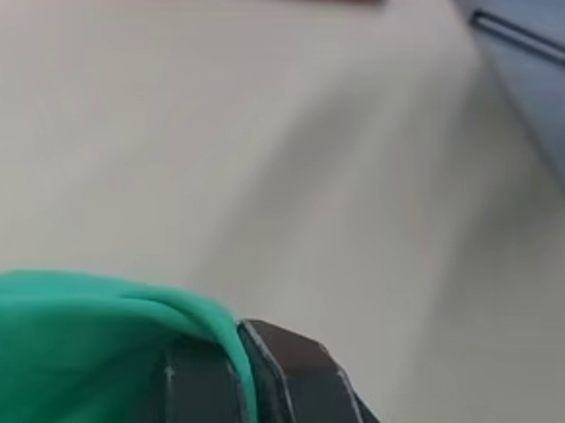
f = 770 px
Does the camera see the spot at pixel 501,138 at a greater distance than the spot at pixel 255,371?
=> Yes
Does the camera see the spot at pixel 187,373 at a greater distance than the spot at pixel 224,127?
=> No
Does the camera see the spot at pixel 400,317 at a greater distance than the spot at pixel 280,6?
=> No
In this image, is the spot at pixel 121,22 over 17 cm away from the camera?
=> Yes
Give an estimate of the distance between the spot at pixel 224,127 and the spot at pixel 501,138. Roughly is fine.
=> 12 cm
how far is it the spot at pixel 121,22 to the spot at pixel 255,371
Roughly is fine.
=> 30 cm
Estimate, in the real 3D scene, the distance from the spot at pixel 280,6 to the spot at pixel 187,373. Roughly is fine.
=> 33 cm
